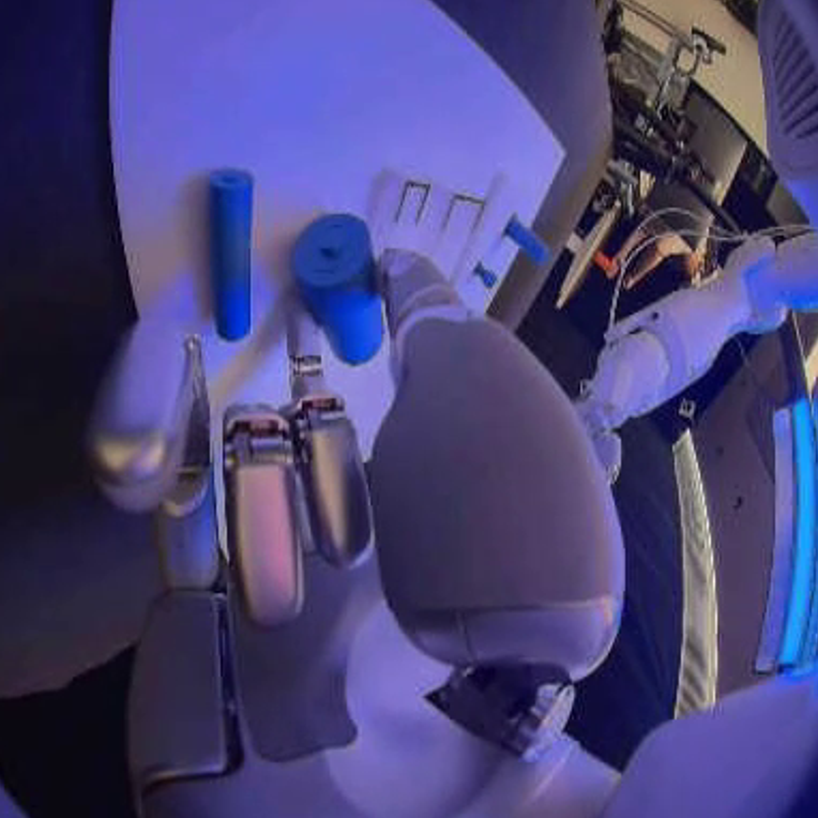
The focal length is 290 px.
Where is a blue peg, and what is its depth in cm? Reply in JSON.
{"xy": [232, 247], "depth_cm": 8.1}
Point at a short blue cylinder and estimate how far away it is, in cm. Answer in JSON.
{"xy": [339, 281], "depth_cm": 11.1}
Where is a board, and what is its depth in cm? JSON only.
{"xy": [294, 58], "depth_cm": 6.9}
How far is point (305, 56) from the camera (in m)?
0.071
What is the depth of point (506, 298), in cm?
43.9
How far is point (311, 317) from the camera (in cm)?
12.9
